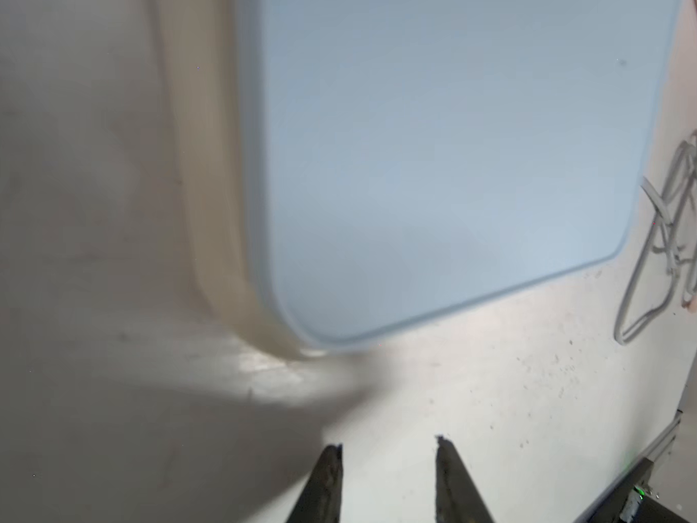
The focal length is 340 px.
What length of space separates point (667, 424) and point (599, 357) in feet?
1.429

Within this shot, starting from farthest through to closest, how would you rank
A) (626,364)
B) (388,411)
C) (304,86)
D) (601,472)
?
(601,472)
(626,364)
(388,411)
(304,86)

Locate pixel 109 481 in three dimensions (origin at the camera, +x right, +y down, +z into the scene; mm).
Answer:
(-46, 40, 72)

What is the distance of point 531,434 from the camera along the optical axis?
0.606 feet

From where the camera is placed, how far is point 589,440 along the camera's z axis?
0.252 meters

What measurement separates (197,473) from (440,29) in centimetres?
9.6

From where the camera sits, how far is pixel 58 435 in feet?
0.216

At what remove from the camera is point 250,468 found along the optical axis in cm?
8.9

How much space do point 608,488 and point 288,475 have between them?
414mm

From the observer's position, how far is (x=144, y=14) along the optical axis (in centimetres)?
5.7

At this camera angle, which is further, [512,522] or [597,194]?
[512,522]

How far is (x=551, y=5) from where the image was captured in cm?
6.1

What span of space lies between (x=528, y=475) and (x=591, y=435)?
10.4 centimetres

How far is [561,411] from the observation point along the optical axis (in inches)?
8.03

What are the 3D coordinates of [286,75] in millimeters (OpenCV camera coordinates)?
(-7, -20, 41)

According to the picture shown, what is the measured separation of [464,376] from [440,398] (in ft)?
0.046

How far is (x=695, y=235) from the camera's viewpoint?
308mm

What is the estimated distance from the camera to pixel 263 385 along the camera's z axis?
0.281 ft

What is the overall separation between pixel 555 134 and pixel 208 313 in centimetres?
8.2

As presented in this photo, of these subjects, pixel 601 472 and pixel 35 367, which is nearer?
pixel 35 367

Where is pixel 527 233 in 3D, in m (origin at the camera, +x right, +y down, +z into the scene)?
(0.040, -0.006, 0.073)

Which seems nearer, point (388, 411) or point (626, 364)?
point (388, 411)

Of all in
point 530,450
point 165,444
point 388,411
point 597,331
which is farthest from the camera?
point 597,331
